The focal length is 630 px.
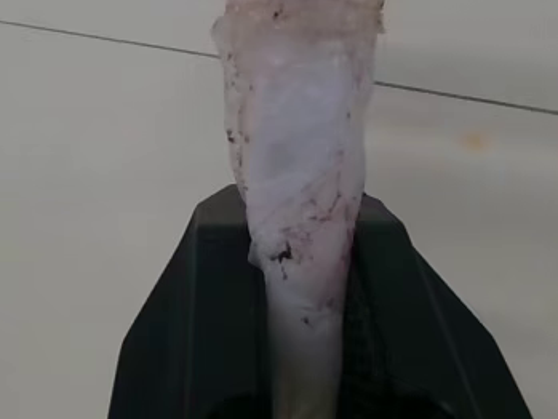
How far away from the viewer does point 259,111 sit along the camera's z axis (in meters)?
0.062

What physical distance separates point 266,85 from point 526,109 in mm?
158

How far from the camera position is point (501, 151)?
18.4 cm

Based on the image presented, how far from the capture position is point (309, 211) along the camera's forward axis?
65 mm

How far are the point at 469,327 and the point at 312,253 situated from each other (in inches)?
0.69

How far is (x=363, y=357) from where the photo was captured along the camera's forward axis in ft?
0.220

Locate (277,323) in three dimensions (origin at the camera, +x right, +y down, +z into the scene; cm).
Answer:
(0.0, 1.2, 7.0)

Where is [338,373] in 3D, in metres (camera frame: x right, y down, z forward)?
(0.006, 0.018, 0.074)

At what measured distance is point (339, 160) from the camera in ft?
0.210

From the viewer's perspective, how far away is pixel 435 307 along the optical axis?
6.9 cm

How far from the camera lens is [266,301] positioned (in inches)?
2.66

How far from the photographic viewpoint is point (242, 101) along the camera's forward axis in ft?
0.207

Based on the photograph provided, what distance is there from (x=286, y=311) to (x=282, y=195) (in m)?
0.013

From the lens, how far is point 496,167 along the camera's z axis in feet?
0.590

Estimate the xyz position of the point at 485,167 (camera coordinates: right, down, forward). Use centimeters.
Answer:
(5.7, -1.2, 18.0)

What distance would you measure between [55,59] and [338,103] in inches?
6.85
